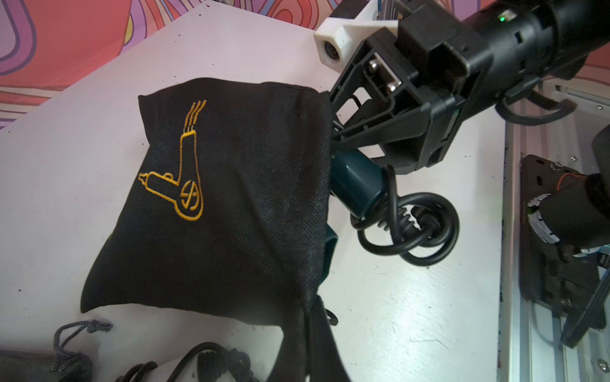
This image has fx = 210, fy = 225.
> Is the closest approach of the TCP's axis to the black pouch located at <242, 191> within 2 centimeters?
No
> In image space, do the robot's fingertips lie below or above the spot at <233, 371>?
Above
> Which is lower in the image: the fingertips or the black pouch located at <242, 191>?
The fingertips
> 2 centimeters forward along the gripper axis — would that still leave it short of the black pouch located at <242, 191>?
Yes
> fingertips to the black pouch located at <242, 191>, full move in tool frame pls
Left: 3.6 centimeters, up: 3.1 centimeters and forward: 4.5 centimeters
